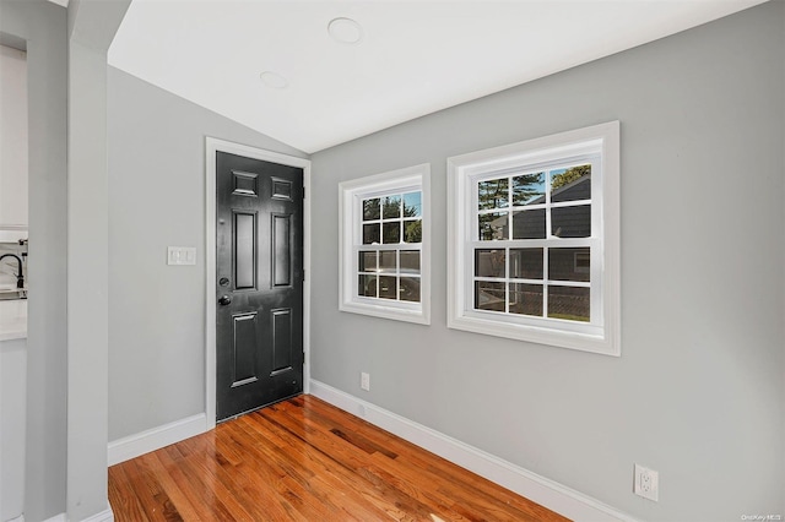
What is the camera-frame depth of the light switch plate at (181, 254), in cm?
262.6
